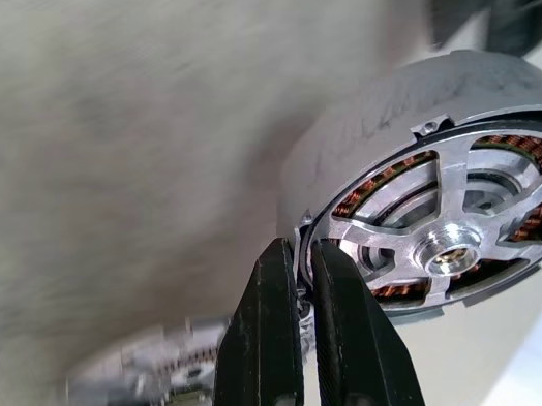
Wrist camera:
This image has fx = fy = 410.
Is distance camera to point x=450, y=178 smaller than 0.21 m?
yep
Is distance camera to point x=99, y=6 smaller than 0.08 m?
nope
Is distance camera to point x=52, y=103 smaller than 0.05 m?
nope
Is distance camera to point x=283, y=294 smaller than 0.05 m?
nope
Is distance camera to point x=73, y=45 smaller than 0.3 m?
yep
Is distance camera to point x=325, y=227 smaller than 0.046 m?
nope
